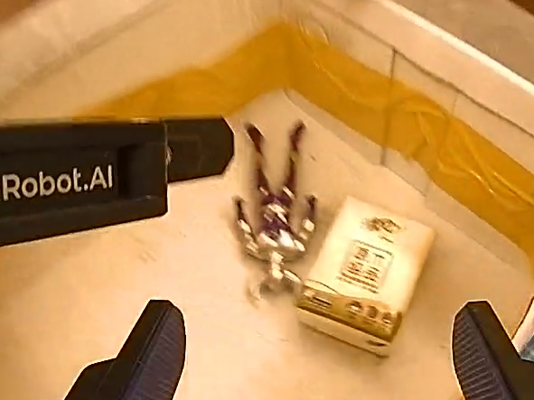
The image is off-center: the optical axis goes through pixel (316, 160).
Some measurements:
Determine the 3D coordinates of the cream tissue pack in the camera frame, defined as x right, y down, z forward, and express them in millimetres. (26, 56, 282)
